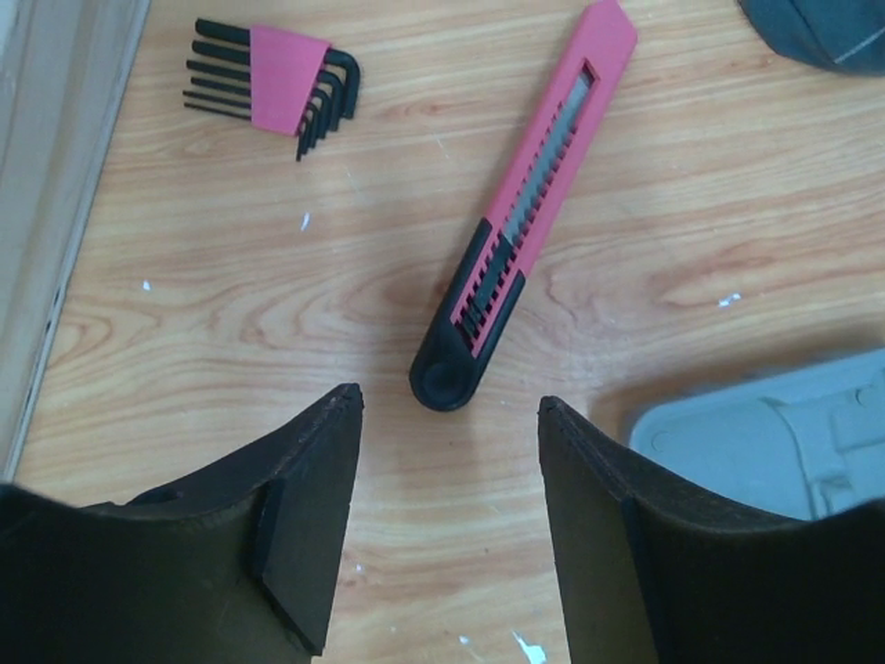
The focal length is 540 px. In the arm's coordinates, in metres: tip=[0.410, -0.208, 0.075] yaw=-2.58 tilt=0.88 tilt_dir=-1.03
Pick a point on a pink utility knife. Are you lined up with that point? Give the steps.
Pink utility knife: pixel (462, 338)
Where the gripper would land if it went straight down: (446, 390)
Error right in the picture ≈ 0.005 m
Error up in the picture ≈ 0.018 m
Picture right, in the arm's axes = (cos(yaw), sin(yaw)) = (cos(-2.58), sin(-2.58)) = (-0.846, -0.533)
Picture up, in the arm's axes = (-sin(yaw), cos(yaw)) = (0.533, -0.846)
Move = error right × picture right + error up × picture up = 0.005 × (-0.846, -0.533) + 0.018 × (0.533, -0.846) = (0.005, -0.018) m
New position = tip + move = (0.410, -0.208) + (0.005, -0.018) = (0.415, -0.226) m
Distance to move = √(0.005² + (-0.018)²) = 0.019 m
Lined up (within 0.02 m)? 0.019 < 0.02, so yes
